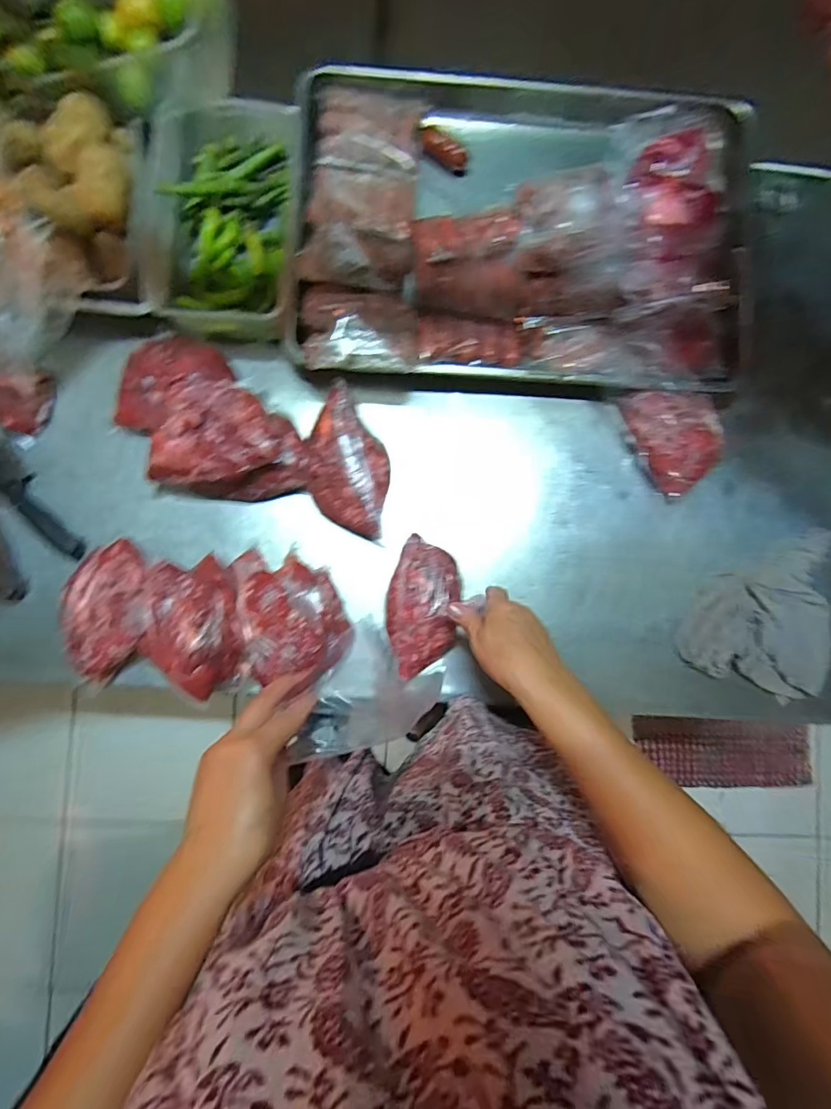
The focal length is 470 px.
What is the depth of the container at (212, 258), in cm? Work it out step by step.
Endpoints: (228, 99), (213, 336)
Physical span ~ 28.7 cm
Span in pixels = sqrt((228 - 213)**2 + (336 - 99)**2) = 237 px
Depth = focal length * physical span / span in pixels = 470 * 28.7 / 237 = 56.9 cm
